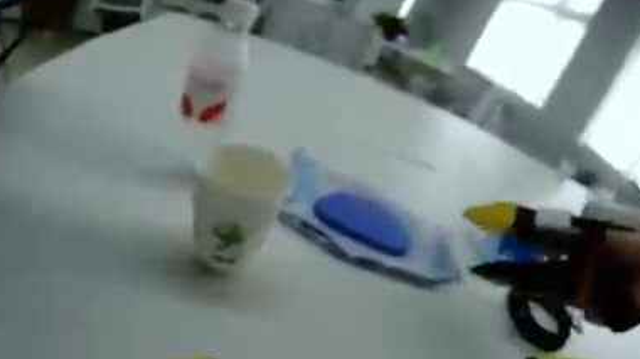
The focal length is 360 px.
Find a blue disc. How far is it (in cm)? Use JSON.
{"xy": [359, 218], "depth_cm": 38.5}
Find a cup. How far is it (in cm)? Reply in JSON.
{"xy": [245, 182], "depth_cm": 26.3}
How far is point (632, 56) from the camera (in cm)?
213.9
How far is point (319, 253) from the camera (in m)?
0.33
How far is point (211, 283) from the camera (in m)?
0.24
